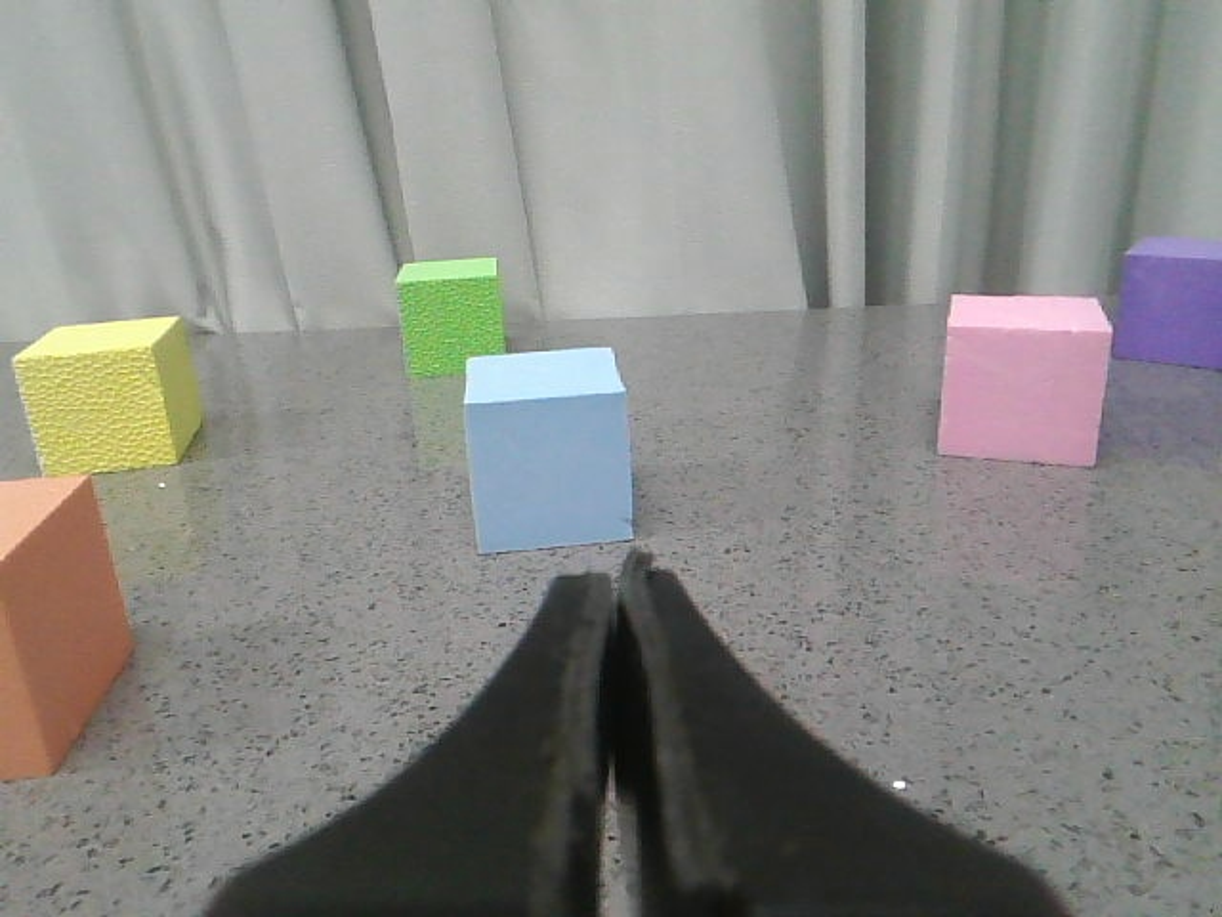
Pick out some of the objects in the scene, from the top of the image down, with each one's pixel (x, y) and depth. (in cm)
- purple block: [1171, 287]; 51.1 cm
- green block: [451, 310]; 56.1 cm
- pink block: [1024, 377]; 39.5 cm
- yellow block: [125, 394]; 44.3 cm
- light blue block: [548, 442]; 33.9 cm
- orange block: [65, 635]; 26.0 cm

